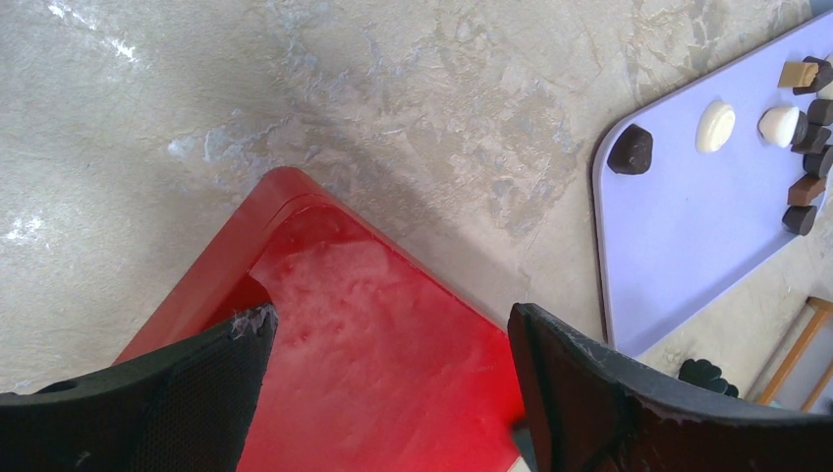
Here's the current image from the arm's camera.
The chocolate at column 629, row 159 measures 1.1 inches across.
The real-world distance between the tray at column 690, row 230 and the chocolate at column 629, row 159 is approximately 5.3 inches.
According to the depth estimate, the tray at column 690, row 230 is 14.3 inches from the camera.
